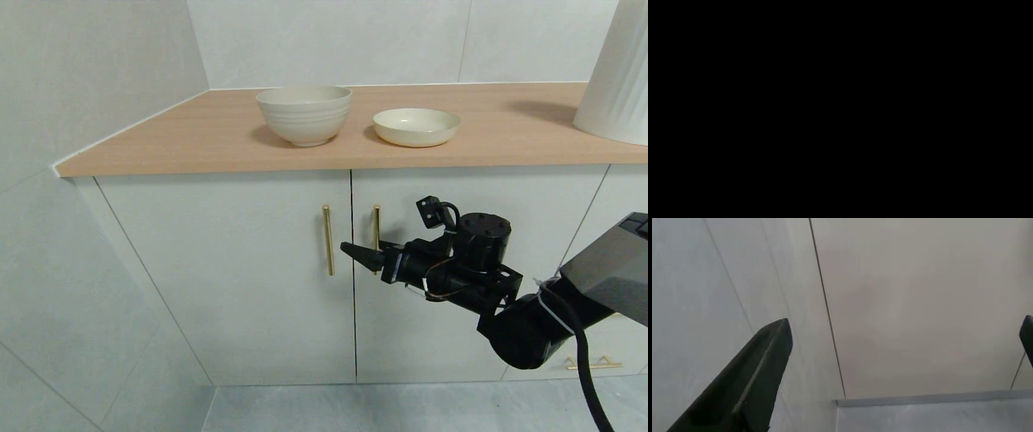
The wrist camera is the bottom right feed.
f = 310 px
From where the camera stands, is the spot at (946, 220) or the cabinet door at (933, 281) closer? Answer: The spot at (946, 220) is in front.
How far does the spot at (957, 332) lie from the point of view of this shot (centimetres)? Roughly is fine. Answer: Estimated at 60 cm.
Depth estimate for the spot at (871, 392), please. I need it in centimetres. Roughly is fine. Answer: Its depth is about 74 cm.
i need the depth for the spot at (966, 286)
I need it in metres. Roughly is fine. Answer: Estimated at 0.53 m.
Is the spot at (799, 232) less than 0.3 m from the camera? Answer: Nope.
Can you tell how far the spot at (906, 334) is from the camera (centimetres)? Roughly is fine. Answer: It's about 60 cm away.
